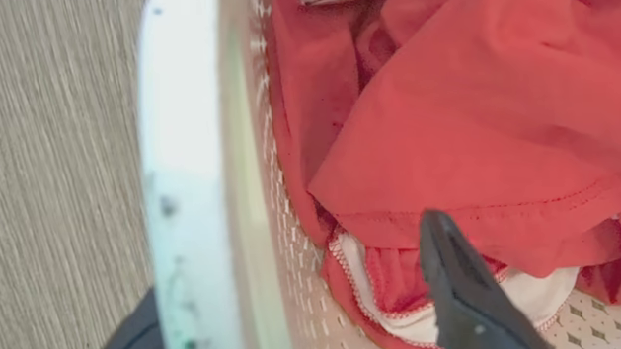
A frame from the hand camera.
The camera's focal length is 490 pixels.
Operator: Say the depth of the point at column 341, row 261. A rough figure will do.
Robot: Around 0.20 m.
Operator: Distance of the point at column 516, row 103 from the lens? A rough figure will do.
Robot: The point at column 516, row 103 sits about 0.14 m away.
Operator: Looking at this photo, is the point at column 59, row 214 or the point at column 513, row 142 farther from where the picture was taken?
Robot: That would be the point at column 59, row 214.
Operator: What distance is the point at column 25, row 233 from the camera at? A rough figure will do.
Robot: I'd say 0.22 m.
